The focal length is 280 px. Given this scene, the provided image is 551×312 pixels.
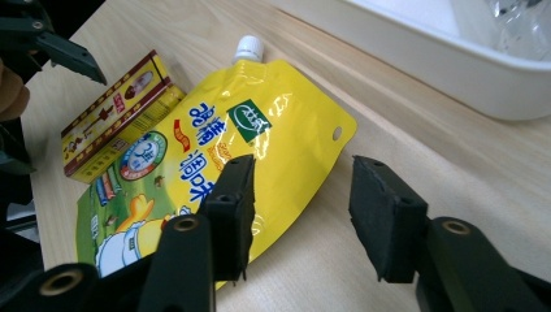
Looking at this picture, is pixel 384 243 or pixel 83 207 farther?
pixel 83 207

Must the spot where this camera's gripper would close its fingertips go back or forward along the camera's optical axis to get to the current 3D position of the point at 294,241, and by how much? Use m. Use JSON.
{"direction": "forward", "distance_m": 0.043}

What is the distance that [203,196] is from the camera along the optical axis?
0.546 feet

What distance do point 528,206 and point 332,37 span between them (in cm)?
15.1

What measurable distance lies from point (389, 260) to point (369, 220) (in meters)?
0.01

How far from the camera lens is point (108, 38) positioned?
14.29 inches

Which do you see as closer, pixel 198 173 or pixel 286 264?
pixel 286 264

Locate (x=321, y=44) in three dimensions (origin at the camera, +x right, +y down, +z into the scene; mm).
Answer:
(33, -80, 203)

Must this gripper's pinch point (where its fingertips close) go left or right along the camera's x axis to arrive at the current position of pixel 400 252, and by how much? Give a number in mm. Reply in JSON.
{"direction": "right", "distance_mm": 23}

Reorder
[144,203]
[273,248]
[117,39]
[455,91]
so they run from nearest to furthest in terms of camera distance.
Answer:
[455,91] → [273,248] → [144,203] → [117,39]

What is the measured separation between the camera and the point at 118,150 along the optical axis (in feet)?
0.79

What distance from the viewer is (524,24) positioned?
11.9 centimetres

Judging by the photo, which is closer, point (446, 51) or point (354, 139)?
point (446, 51)

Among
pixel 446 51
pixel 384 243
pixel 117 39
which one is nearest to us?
pixel 384 243

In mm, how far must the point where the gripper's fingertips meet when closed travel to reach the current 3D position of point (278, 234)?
44

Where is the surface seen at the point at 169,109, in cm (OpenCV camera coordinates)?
(-8.9, -3.9, 23.8)

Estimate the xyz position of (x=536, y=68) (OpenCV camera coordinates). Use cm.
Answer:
(8.3, -2.8, 9.0)

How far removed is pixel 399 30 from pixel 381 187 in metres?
0.09

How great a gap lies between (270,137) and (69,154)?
0.19 m

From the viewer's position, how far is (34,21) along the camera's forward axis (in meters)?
0.19

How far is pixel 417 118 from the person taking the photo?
0.15 m

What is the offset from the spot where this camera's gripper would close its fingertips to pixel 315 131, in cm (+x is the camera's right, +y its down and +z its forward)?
(1.2, -1.9, 3.5)

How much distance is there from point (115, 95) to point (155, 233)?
14.9 centimetres

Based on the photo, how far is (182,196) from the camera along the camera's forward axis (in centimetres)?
17.0

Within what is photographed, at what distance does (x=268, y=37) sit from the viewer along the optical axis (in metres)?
0.23

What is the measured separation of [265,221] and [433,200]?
8.3 centimetres

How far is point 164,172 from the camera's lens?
0.625ft
